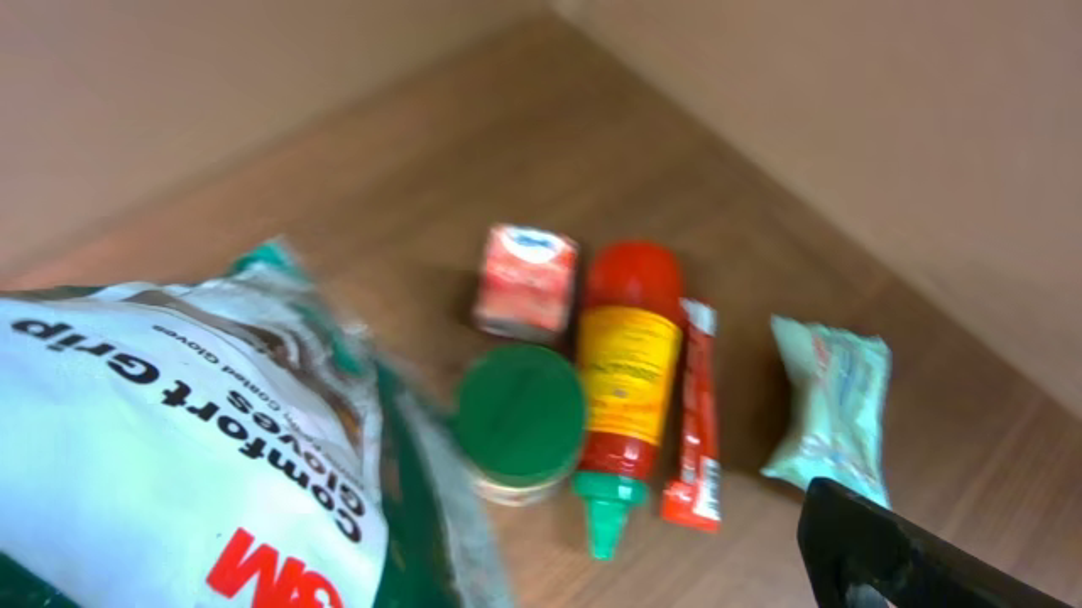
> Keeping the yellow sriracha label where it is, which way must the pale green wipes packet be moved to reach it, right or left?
Left.
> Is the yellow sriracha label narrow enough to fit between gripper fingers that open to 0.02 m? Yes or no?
No.
